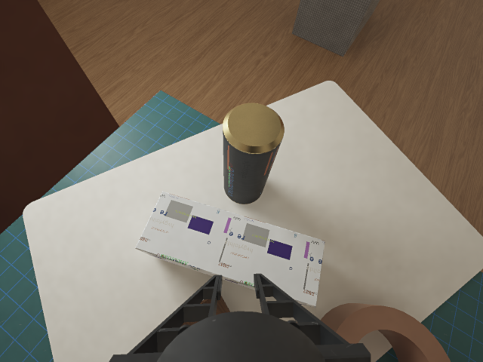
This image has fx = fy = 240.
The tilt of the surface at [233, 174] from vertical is 0°.
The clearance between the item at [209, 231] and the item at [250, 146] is 1.3 inches.
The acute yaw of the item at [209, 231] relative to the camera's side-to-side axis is 17°.
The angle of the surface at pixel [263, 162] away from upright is 0°.
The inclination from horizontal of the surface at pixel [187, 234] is 0°.
